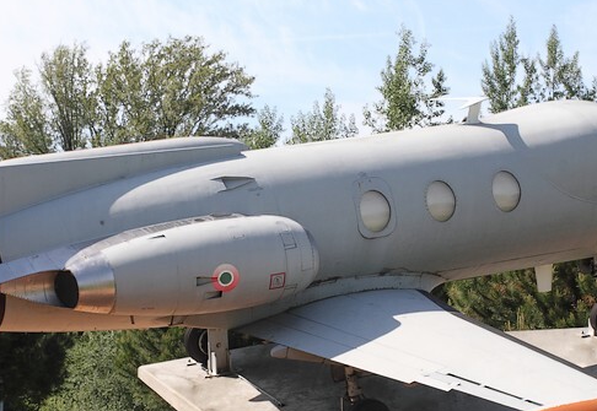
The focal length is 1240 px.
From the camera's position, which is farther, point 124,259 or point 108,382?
point 108,382

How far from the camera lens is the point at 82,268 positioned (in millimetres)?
13721

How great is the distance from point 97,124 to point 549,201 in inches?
1752

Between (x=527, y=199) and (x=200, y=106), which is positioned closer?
(x=527, y=199)

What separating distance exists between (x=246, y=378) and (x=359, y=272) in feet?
6.94

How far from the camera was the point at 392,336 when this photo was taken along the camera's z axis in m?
14.7

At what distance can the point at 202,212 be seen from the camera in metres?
14.9

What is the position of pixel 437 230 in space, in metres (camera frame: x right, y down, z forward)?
(1.80, 0.32, 16.08)

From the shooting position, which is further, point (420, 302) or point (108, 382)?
point (108, 382)

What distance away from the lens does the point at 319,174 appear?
1555 centimetres

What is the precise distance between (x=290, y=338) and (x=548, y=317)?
14.9 m

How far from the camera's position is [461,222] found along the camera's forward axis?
16172 mm

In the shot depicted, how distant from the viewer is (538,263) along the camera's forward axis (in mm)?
17501

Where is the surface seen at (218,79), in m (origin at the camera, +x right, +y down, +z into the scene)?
(-3.77, -5.91, 58.48)

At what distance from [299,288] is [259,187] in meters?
1.36

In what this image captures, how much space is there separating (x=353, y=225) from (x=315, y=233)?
1.73 ft

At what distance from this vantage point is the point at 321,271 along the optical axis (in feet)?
51.0

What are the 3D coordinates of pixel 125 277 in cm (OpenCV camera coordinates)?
(-191, 80, 1370)

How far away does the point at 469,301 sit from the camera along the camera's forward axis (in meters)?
31.5

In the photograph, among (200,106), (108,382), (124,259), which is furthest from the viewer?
(200,106)

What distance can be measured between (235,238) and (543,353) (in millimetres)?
3902

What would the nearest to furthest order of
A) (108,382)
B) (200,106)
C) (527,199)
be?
(527,199) → (108,382) → (200,106)

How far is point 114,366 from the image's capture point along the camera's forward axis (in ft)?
124
